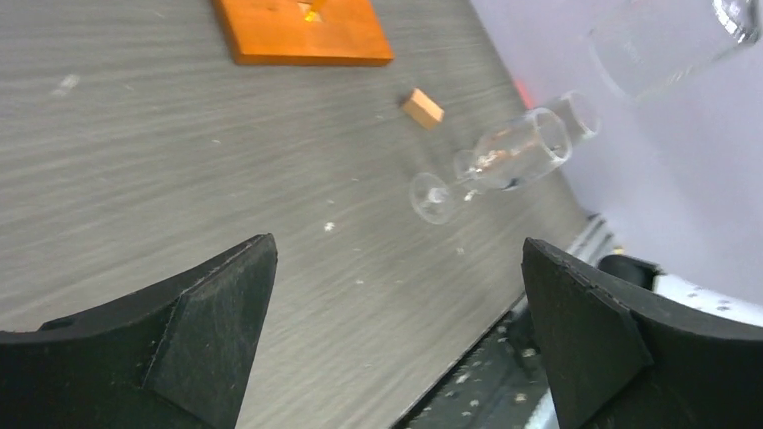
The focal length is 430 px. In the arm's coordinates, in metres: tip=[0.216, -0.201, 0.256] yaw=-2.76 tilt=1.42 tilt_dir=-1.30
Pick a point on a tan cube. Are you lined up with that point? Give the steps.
Tan cube: at (421, 108)
Going straight down, the gripper lands at: (198, 343)
Error right in the image ~ 0.199 m
Error up in the image ~ 0.308 m
Image right, in the arm's axes = (cos(yaw), sin(yaw)) = (cos(-2.76), sin(-2.76)) = (-0.928, -0.372)
Image up, in the arm's axes = (-sin(yaw), cos(yaw)) = (0.372, -0.928)
Move = error right * image right + error up * image up = 0.199 * (-0.928, -0.372) + 0.308 * (0.372, -0.928) = (-0.070, -0.360) m
New position = tip + move = (0.216, -0.201) + (-0.070, -0.360) = (0.146, -0.561) m
Distance to move = sqrt((-0.070)**2 + (-0.360)**2) = 0.367 m
Lined up (within 0.02 m)? 0.367 >= 0.02, so no
